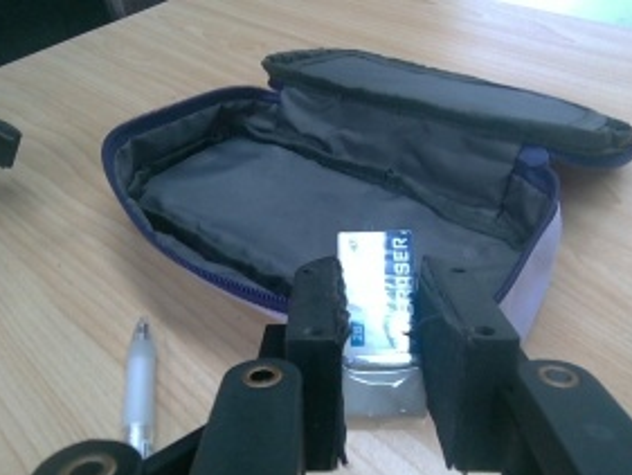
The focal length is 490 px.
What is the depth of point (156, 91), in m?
0.373
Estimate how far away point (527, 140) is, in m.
0.228
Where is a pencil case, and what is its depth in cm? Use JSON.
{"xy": [381, 142], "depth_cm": 27.5}
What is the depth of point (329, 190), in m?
0.267
